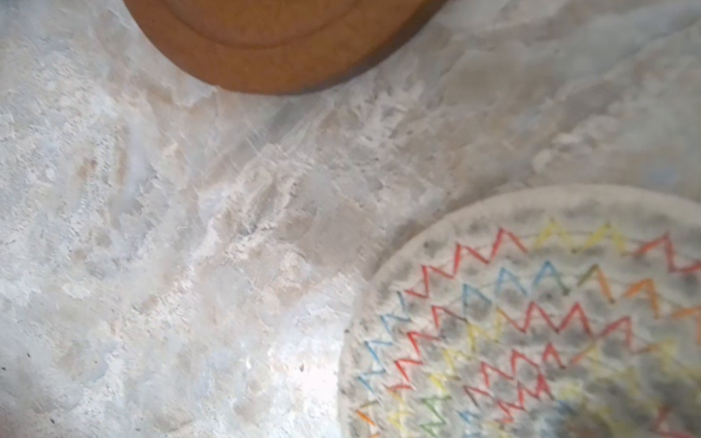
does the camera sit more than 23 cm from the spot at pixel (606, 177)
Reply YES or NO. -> NO
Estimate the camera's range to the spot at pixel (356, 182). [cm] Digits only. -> 11.5
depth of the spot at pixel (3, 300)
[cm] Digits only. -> 19.1
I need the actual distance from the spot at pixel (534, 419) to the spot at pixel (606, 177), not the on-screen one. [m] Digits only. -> 0.053
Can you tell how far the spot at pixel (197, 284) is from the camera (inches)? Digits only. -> 5.6
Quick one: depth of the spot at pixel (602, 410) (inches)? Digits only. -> 3.9
